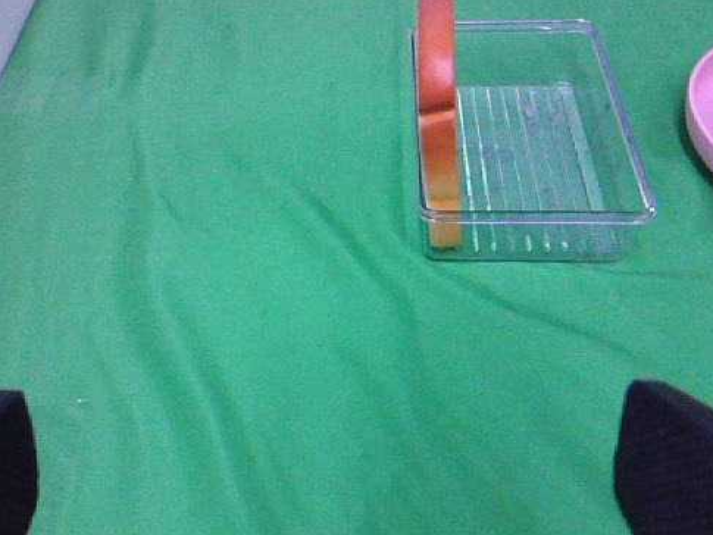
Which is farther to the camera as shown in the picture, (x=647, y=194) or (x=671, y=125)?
(x=671, y=125)

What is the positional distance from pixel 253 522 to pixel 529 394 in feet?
0.53

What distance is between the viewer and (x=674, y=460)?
10.7 cm

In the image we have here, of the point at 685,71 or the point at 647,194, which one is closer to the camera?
the point at 647,194

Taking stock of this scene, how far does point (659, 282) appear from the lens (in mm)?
448

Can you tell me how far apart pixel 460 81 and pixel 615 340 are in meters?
0.24

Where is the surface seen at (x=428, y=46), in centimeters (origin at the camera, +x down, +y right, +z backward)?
(-11.9, 3.8, -38.8)

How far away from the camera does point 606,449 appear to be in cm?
38.3

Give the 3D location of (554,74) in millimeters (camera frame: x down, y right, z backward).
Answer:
(-148, 152, -561)

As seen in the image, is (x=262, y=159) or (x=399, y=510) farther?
(x=262, y=159)

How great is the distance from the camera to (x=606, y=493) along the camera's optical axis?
0.37 meters

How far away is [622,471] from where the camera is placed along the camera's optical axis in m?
0.12

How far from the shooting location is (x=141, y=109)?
1.806 ft

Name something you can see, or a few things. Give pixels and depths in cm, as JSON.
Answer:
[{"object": "bread", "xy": [437, 94], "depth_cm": 38.3}]

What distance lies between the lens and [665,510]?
4.34 inches

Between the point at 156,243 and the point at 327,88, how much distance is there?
0.624ft

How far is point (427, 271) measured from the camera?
45.3 cm

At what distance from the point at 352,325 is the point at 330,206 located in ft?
0.32
